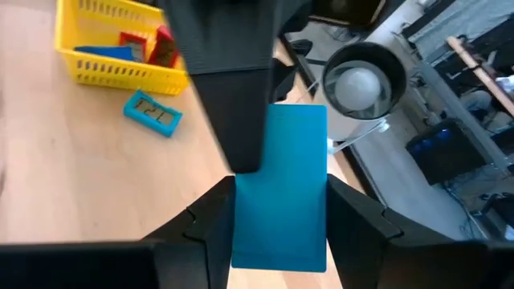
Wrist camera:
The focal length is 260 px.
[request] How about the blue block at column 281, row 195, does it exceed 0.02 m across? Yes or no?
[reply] yes
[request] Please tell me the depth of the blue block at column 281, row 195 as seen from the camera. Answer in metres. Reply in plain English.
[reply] The camera depth at the blue block at column 281, row 195 is 0.091 m.
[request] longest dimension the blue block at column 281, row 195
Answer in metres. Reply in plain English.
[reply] The physical length of the blue block at column 281, row 195 comes to roughly 0.058 m.
